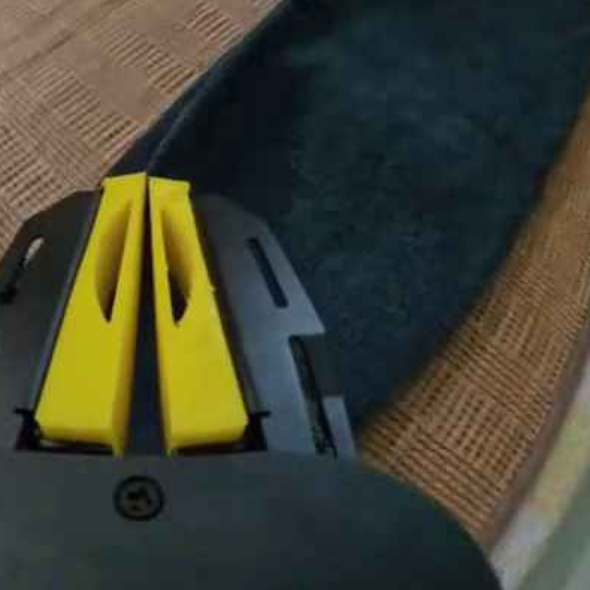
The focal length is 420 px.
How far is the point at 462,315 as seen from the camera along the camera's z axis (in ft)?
1.072

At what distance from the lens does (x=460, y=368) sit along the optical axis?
0.319 metres

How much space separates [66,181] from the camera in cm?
29.7

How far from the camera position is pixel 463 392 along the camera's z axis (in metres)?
0.316

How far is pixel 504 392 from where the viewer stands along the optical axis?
32.1cm
